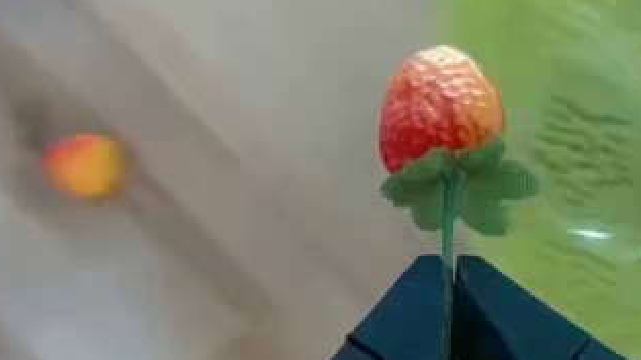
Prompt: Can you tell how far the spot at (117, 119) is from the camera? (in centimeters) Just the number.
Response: 36.6

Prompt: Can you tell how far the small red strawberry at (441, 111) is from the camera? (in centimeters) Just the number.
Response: 11.1

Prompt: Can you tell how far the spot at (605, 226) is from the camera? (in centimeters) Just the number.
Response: 22.1

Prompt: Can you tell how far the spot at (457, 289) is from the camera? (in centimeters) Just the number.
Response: 9.1

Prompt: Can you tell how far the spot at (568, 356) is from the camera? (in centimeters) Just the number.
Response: 6.8

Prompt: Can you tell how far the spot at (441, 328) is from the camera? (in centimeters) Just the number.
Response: 7.8

